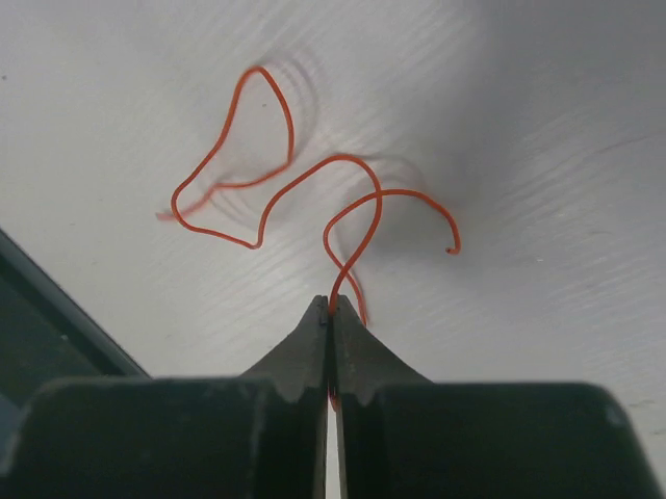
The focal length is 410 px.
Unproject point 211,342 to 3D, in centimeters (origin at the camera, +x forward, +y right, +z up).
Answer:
(22.1, -6.7, -4.8)

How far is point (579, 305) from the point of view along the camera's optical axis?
0.474 ft

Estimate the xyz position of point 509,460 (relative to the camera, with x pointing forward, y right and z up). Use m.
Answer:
(0.029, 0.013, -0.015)

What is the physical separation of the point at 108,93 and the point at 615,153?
0.599 feet

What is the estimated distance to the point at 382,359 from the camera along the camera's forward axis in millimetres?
87

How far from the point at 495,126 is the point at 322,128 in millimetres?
57

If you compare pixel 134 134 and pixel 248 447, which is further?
pixel 134 134

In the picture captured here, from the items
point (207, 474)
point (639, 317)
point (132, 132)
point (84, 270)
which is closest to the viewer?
point (207, 474)

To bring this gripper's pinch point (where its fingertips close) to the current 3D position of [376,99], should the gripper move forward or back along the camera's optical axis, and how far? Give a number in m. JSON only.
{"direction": "back", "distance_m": 0.018}

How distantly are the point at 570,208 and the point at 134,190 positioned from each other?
0.18 meters

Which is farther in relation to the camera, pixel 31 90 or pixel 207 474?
pixel 31 90

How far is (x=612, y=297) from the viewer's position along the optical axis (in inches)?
5.48

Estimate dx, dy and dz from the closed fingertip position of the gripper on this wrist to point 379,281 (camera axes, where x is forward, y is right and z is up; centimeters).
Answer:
(1.7, 2.0, 0.7)

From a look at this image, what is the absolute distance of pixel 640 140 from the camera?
0.12 m

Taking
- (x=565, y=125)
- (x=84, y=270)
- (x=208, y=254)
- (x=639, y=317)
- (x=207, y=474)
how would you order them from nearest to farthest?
(x=207, y=474) < (x=565, y=125) < (x=639, y=317) < (x=208, y=254) < (x=84, y=270)

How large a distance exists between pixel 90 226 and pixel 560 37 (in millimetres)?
214

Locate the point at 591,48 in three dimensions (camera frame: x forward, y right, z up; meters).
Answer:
(0.108, 0.069, 0.056)

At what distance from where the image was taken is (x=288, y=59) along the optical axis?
0.439 ft

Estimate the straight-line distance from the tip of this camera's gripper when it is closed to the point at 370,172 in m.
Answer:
0.05

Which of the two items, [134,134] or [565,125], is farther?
[134,134]

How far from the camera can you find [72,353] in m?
0.27

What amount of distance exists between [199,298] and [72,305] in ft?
0.33

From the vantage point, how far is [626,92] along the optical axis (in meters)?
0.11

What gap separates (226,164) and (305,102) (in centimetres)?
4.3

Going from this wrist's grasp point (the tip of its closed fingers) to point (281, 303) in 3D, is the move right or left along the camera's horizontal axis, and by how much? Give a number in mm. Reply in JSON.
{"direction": "left", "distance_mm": 23}

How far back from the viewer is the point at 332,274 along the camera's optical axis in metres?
0.17

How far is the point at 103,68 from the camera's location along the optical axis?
15.7 cm
